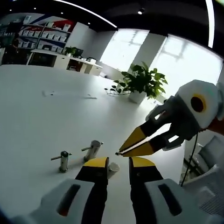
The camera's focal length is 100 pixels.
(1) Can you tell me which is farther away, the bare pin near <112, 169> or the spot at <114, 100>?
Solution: spot at <114, 100>
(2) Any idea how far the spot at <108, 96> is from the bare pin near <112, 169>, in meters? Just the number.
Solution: 0.574
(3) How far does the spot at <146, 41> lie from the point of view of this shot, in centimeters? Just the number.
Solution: 240.2
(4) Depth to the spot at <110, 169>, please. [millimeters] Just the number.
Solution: 149
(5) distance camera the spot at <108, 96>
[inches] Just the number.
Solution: 26.9
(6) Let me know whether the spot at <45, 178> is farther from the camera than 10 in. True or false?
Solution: false
